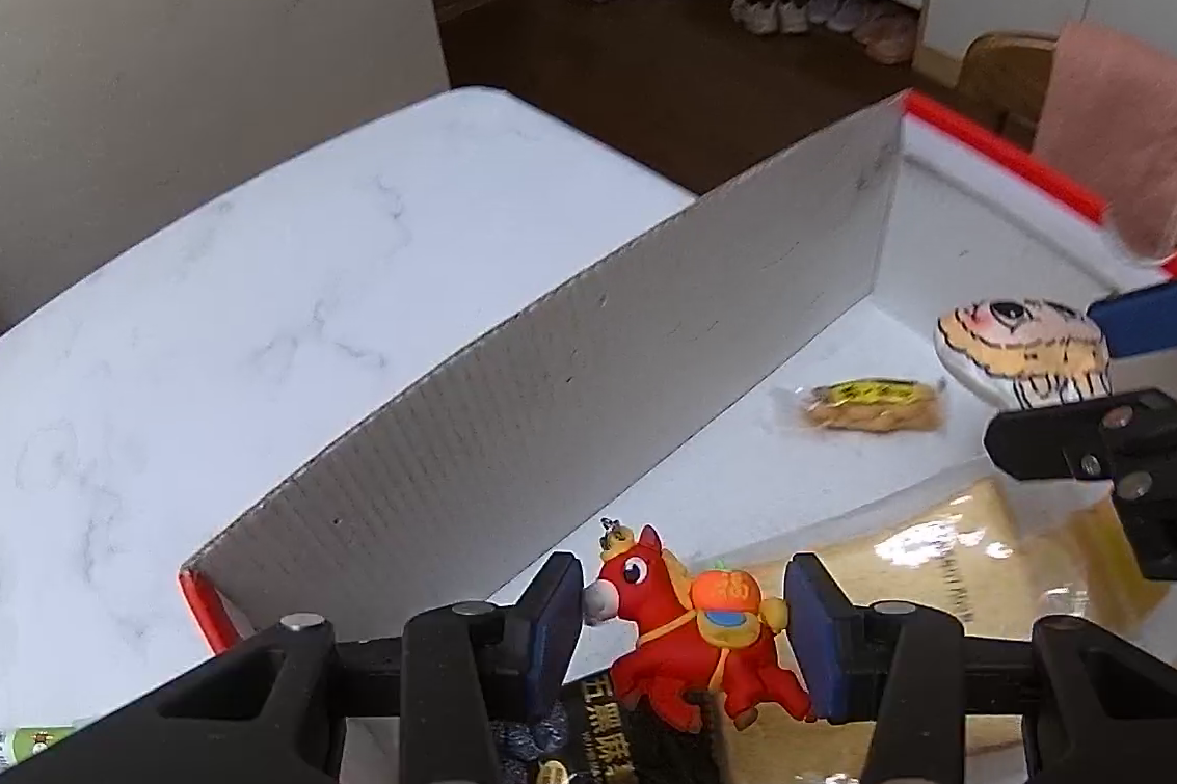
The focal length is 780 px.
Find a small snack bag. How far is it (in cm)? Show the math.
Location: (872, 408)
Edges: (803, 406), (940, 406)
Span in pixels = 940 - 803 = 137 px
True span: about 5.5 cm
Distance = focal length * true span / span in pixels = 780 * 5.5 / 137 = 31.3 cm
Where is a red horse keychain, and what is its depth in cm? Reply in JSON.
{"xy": [691, 643], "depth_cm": 14.1}
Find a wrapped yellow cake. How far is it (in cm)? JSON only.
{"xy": [962, 575], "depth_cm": 20.6}
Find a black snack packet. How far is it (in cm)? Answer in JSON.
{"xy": [630, 744], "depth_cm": 19.9}
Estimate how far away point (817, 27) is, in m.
2.067
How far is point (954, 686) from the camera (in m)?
0.080
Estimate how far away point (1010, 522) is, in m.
0.213
